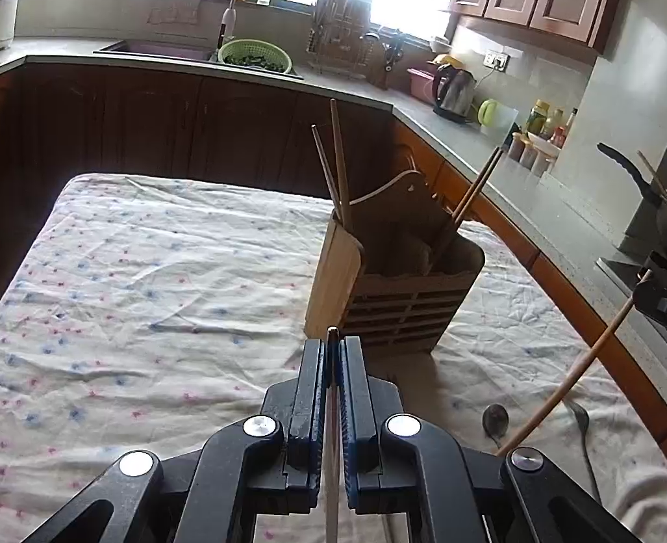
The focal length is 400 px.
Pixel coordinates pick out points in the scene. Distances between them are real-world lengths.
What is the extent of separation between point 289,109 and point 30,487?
1.378 metres

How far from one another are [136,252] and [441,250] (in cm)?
34.9

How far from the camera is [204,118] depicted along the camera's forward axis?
51.38 inches

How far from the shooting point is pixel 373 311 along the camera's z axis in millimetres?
358

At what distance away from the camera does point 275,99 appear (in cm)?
132.1

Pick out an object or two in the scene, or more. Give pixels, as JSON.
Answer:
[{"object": "metal chopstick", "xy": [330, 470]}]

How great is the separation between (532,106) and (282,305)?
148.6cm

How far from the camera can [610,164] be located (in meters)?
0.863

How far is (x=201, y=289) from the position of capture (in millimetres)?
425

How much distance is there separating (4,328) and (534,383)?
592 mm

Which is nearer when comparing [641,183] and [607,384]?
[607,384]

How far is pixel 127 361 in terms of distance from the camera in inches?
12.58

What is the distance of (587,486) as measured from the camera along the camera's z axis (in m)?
0.323

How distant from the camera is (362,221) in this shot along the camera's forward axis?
36.7cm

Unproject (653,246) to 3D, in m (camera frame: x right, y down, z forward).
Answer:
(0.872, -0.053, 0.837)

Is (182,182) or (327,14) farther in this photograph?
(327,14)

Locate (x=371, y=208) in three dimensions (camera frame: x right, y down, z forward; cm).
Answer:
(3.5, -5.8, 36.5)
